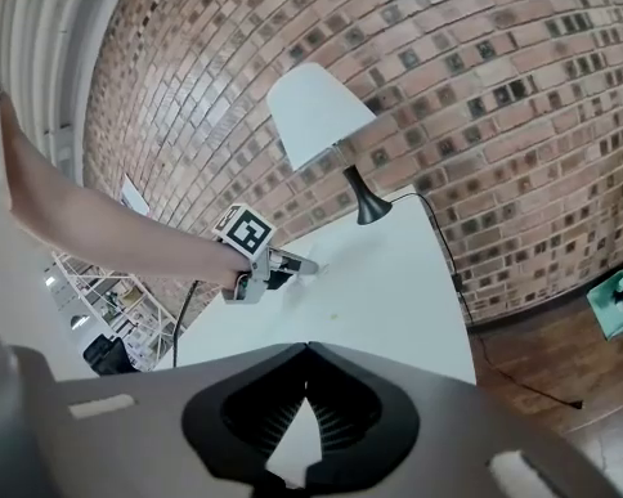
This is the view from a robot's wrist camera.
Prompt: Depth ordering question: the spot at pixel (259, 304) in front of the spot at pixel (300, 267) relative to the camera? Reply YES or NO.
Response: NO

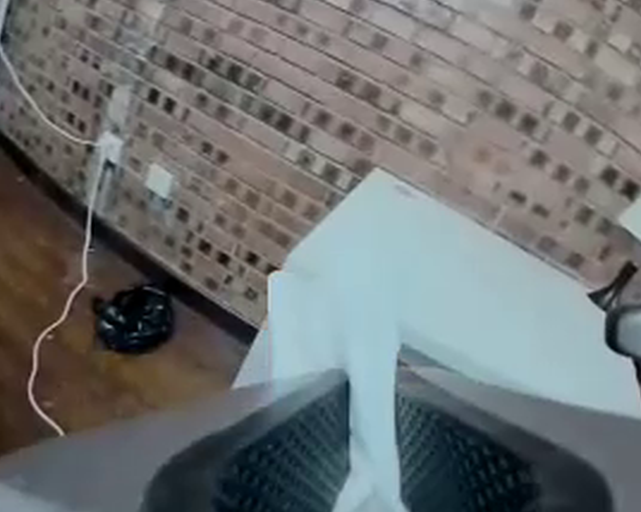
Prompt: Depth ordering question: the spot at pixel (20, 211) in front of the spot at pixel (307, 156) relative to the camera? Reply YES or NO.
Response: NO

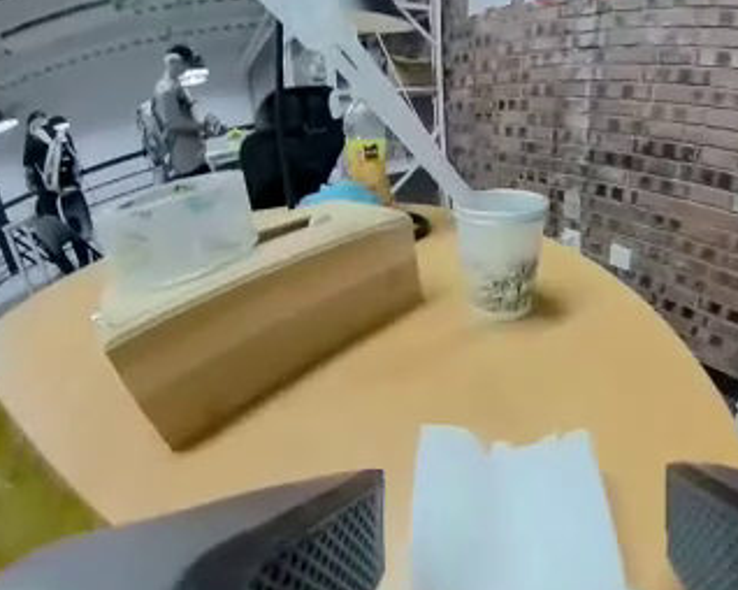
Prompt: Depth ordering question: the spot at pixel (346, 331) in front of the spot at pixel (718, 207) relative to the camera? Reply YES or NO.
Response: YES

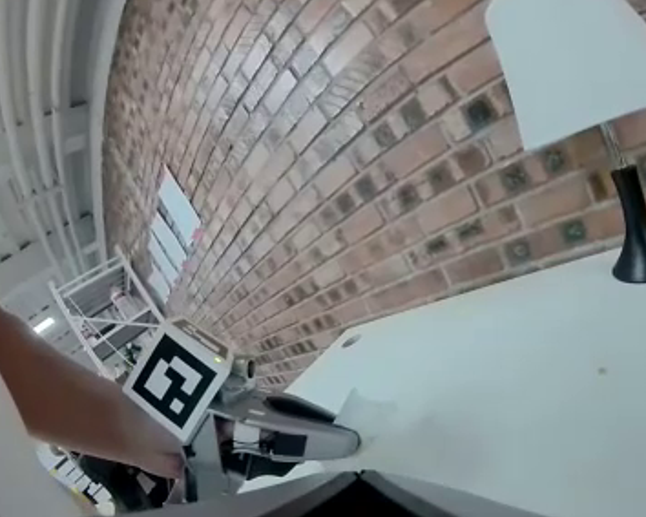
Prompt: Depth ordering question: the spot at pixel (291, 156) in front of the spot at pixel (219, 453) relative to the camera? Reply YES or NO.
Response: NO

